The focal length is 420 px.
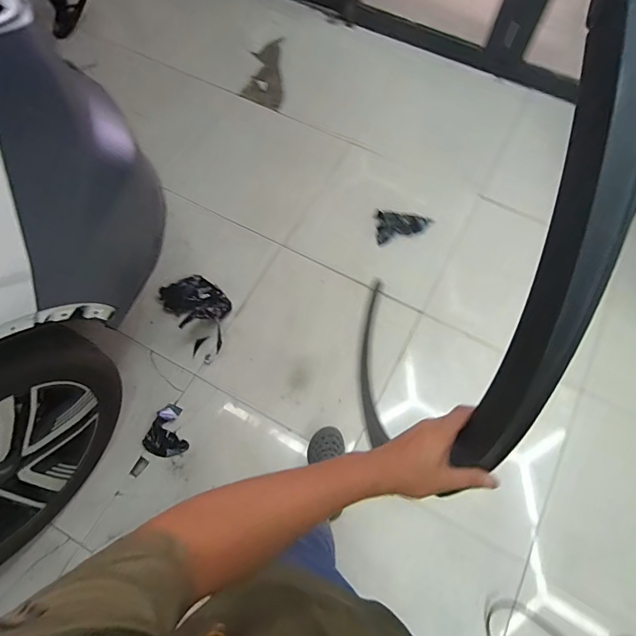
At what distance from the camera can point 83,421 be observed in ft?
3.931

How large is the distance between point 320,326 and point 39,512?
1033 millimetres

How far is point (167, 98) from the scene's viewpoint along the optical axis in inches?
73.15

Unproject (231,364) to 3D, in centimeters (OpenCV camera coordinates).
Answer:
(-30.6, 16.6, 148.6)

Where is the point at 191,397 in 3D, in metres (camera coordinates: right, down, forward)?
(-0.441, 0.278, 1.454)

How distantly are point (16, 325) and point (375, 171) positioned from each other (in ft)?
4.722

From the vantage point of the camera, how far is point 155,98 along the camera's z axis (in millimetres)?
1853

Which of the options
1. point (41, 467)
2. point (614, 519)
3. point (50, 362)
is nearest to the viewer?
point (50, 362)

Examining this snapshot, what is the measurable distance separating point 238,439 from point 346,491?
3.428 ft

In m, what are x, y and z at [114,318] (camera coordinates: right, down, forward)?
(-0.557, 0.002, 1.143)

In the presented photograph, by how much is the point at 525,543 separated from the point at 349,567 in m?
0.520

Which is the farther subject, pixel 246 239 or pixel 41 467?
pixel 246 239

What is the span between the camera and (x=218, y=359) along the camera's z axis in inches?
58.76

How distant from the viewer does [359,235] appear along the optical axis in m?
1.666

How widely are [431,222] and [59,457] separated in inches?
58.87

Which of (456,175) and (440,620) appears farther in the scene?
(456,175)

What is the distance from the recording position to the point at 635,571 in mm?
1359

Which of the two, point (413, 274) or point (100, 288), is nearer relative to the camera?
point (100, 288)

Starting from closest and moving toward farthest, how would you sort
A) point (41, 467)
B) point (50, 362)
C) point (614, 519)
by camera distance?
point (50, 362), point (41, 467), point (614, 519)

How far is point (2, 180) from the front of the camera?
0.674 meters

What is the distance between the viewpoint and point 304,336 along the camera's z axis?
4.929ft

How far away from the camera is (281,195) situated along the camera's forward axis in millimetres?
1761

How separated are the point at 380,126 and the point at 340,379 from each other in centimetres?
118.3
